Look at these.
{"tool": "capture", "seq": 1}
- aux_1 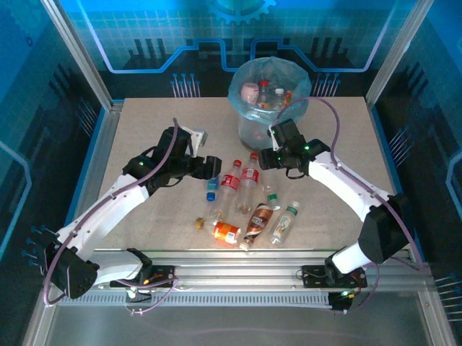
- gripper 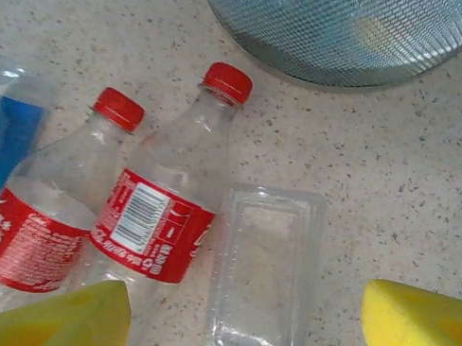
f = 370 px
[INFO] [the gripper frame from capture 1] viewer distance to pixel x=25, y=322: 72 millimetres.
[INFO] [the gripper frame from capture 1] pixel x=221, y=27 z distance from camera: 271 millimetres.
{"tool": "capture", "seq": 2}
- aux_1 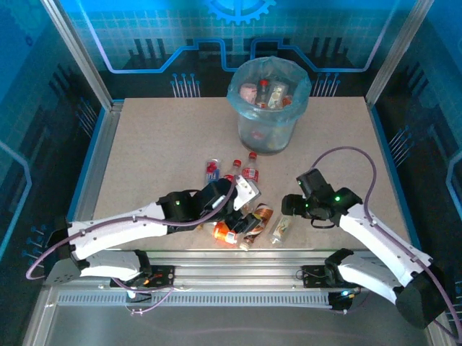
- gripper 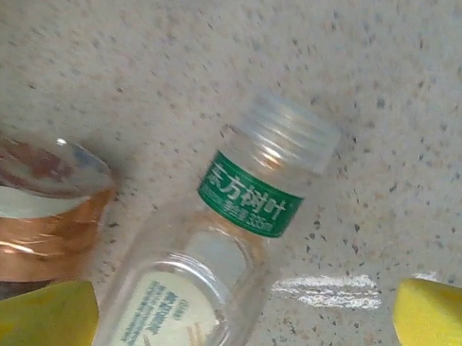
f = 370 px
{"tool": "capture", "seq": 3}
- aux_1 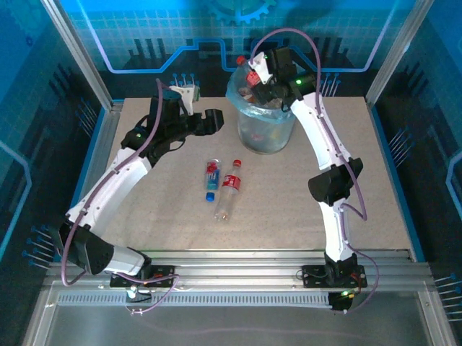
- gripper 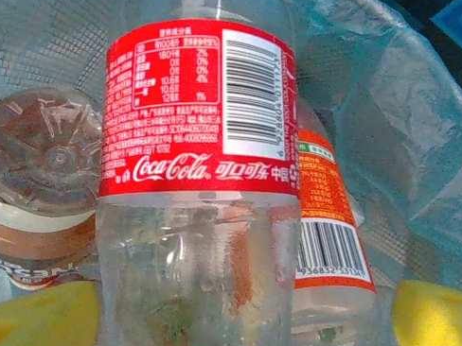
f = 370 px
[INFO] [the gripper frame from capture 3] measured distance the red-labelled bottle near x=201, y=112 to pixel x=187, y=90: 6 millimetres.
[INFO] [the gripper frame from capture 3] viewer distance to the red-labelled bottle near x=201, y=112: 91 millimetres.
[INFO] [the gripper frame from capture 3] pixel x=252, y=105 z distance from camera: 94 millimetres.
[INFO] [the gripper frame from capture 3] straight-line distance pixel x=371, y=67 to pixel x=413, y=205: 77 millimetres.
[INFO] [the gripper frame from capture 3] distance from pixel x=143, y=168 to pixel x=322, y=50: 143 millimetres.
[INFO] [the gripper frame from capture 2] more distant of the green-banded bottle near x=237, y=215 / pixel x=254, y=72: Pixel x=254, y=72.
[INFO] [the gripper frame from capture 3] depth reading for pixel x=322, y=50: 198 millimetres.
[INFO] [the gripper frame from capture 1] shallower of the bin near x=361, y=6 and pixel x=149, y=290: The bin near x=361, y=6.
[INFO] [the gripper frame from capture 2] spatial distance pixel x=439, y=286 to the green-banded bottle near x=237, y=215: 68 millimetres.
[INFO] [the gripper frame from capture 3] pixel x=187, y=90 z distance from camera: 92 millimetres.
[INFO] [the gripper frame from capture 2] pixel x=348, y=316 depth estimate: 177 millimetres.
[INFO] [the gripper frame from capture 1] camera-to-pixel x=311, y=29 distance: 171 millimetres.
